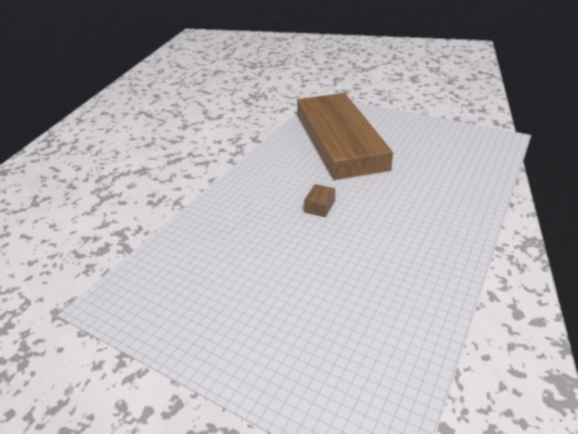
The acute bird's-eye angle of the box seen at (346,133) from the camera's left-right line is 77°.
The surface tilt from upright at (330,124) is 90°.
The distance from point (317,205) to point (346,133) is 12.4 cm.
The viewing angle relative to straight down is 51°.
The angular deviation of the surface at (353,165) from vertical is 0°.
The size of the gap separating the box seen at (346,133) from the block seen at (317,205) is 3.3 cm.
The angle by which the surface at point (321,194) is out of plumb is 90°.
